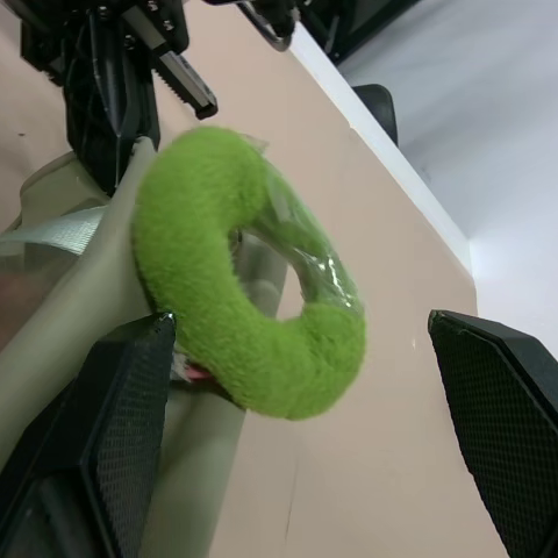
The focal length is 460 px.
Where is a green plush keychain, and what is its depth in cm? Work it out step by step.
Pixel: (209, 186)
Endpoints: (165, 150), (327, 408)
Size in pixels = √((327 − 165)² + (408 − 150)²) = 305 px
Real size ≈ 7.8 cm
Distance = focal length × real size / size in pixels = 460 × 7.8 / 305 = 11.8 cm
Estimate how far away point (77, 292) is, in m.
0.093
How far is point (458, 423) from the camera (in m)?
0.089
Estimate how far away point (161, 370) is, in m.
0.090
